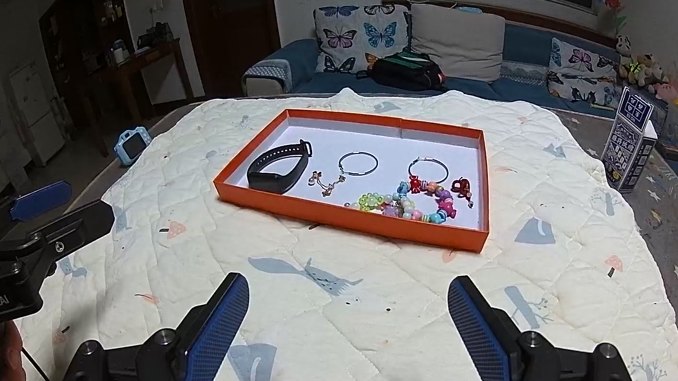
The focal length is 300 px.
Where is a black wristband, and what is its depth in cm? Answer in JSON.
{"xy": [261, 181], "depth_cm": 33.0}
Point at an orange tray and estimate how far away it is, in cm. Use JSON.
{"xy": [445, 235], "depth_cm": 25.3}
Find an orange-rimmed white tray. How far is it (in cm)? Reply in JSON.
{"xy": [394, 139], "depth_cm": 41.0}
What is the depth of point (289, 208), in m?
0.301
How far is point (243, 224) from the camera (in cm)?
30.7
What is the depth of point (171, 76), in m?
2.340
